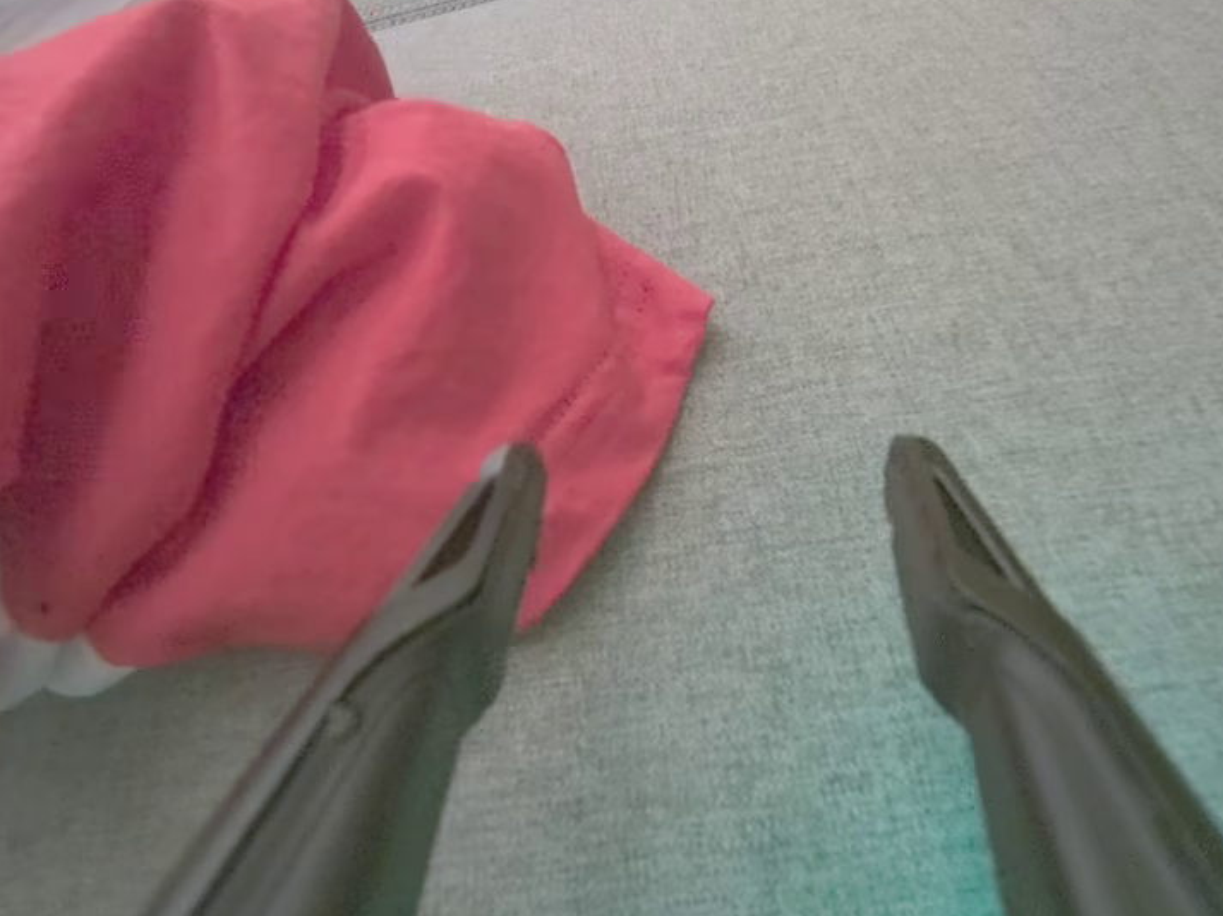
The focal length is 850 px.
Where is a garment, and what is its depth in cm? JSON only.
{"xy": [119, 280], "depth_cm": 12.0}
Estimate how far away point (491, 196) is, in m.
0.138
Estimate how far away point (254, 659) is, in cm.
14.1
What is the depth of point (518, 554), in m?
0.095
